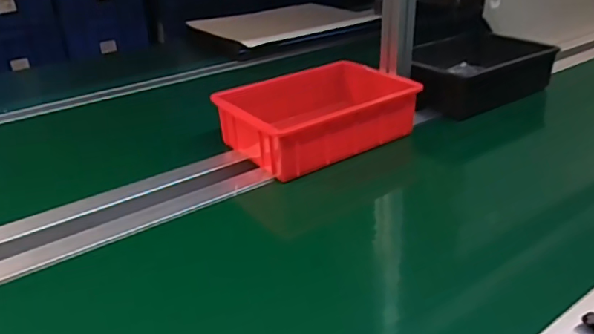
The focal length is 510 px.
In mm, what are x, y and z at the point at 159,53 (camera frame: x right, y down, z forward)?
(-728, -598, 2689)

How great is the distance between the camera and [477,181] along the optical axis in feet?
4.507

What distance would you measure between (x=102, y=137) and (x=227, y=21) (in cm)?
57.5

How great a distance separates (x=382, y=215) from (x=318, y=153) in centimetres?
35.9

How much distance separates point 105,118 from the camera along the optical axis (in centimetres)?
169.0

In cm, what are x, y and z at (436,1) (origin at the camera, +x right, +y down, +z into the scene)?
(50.6, -59.8, 184.2)

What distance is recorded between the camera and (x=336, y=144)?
2.520ft

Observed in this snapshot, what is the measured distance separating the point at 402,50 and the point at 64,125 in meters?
1.211

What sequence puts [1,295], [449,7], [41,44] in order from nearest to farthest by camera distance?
[1,295], [449,7], [41,44]

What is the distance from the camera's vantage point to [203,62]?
5.219 feet

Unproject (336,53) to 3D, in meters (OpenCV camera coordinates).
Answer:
(0.094, -0.269, 1.203)

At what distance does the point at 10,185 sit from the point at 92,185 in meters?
0.241

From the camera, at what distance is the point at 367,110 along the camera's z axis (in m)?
0.770

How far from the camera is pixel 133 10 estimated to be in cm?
250.5

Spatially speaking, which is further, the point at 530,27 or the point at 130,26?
the point at 130,26

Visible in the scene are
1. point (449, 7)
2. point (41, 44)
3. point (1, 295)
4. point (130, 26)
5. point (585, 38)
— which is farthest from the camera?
point (130, 26)

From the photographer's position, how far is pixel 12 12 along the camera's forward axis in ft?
7.182

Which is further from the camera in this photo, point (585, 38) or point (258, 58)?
point (585, 38)

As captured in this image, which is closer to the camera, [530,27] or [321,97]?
[321,97]

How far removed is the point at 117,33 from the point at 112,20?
0.069 m

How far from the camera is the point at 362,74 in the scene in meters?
0.922

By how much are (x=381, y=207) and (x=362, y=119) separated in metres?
0.332

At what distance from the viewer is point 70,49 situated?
2.382 meters
